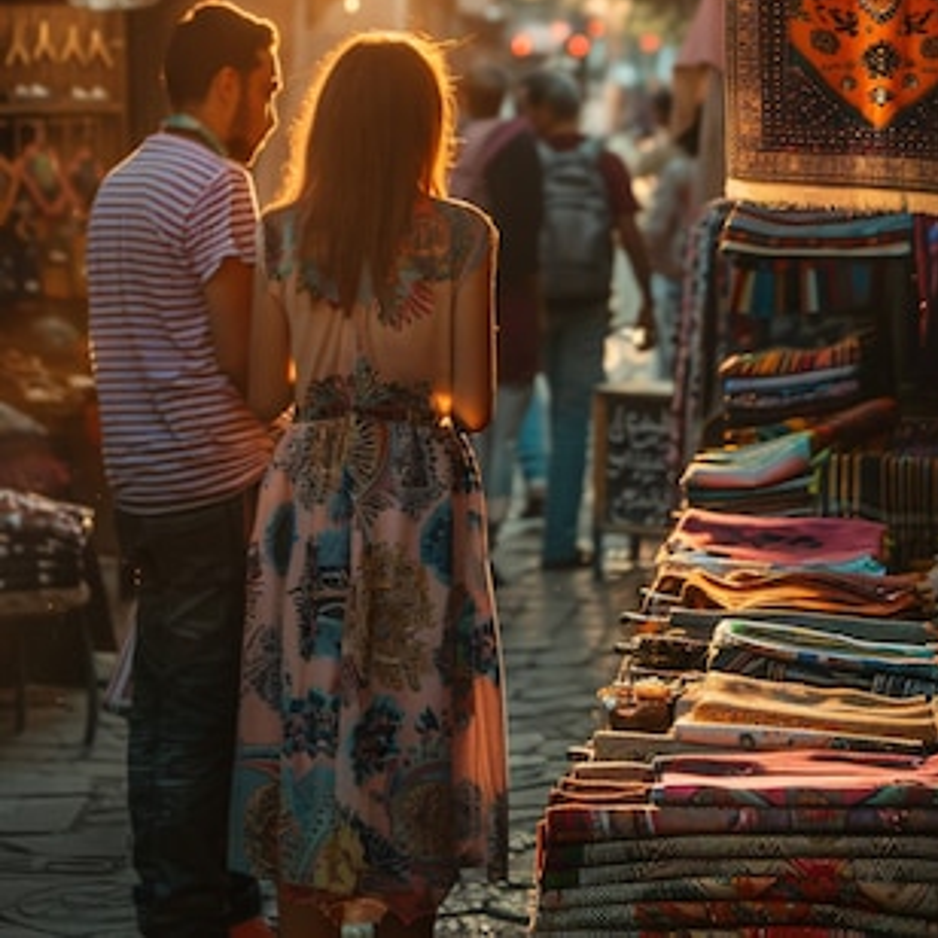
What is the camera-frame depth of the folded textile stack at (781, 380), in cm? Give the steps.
Opposite edges: (719, 394), (862, 370)
True size parallel to the image plane: about 38.0 cm
Size in pixels = sqrt((862 - 719)^2 + (394 - 370)^2) = 145 px
Focal length: about 5120 px
Depth = focal length * true size / size in pixels = 5120 * 38.0 / 145 = 1341.8 cm
